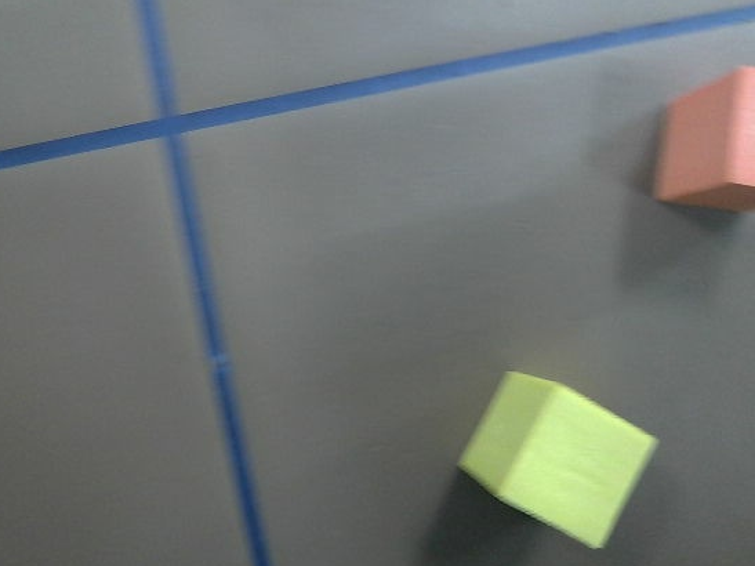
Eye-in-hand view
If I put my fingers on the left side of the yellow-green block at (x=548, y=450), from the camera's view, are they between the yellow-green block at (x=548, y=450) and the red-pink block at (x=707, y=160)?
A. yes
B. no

B. no

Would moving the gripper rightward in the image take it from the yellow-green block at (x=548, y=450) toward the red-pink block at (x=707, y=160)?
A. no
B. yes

B. yes

